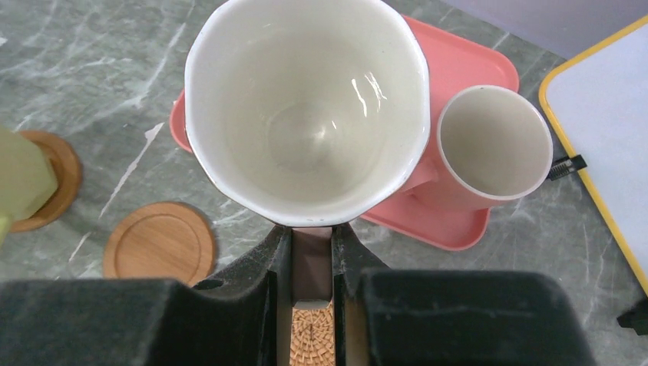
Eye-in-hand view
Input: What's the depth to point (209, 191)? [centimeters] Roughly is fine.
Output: 30 cm
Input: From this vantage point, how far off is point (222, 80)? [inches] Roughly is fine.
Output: 4 in
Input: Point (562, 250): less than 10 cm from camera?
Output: no
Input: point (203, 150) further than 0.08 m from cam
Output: yes
